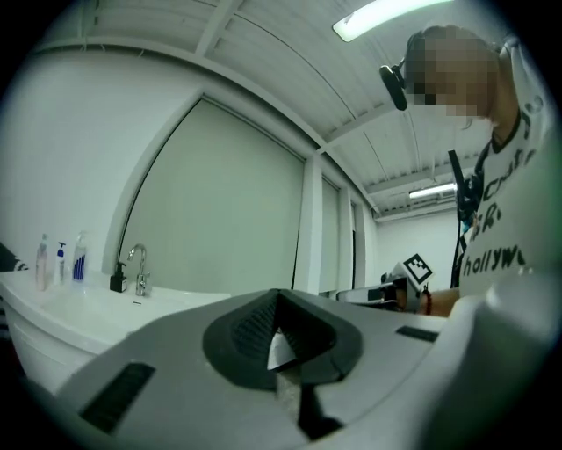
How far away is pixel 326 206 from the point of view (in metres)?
1.977

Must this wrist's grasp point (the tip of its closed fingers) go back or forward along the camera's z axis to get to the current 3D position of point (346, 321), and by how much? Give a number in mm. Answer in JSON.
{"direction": "back", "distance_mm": 61}

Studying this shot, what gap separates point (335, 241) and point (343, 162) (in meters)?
1.300

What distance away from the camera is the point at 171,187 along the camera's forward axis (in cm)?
76.5

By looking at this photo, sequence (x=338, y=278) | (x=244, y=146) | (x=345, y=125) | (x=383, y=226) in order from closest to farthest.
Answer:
(x=244, y=146), (x=345, y=125), (x=338, y=278), (x=383, y=226)

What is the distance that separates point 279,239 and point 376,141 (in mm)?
2061

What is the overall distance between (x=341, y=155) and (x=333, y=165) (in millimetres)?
219

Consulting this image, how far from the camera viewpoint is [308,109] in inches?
51.98

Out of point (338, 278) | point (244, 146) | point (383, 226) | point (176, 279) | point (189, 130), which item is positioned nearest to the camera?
point (176, 279)

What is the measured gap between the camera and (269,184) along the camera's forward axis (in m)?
1.340

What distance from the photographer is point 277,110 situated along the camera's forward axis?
1340mm

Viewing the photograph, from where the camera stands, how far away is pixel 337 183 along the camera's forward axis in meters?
2.241

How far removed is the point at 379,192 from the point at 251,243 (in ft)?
9.522

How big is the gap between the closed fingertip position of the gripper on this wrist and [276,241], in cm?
120.0

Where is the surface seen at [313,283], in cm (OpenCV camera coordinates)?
(35.4, 61.6, 130.4)

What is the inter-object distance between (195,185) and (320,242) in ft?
4.398

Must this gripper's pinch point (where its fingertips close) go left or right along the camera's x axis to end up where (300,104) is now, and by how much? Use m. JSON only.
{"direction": "right", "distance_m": 0.241}

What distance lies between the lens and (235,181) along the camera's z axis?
109.9 centimetres

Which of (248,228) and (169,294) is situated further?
(248,228)

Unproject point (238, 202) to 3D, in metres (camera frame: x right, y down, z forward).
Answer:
(-0.356, -0.191, 1.094)

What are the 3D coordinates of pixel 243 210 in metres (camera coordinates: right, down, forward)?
(-0.314, -0.125, 1.117)

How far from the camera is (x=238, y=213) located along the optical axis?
1.081 m

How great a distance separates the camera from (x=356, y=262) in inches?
95.17

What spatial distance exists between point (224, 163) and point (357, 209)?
9.236ft

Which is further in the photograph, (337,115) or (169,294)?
(337,115)

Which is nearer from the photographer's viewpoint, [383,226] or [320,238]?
[320,238]

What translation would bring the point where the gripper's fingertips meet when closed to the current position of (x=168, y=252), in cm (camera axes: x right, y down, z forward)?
(-74.1, 12.9, 59.8)
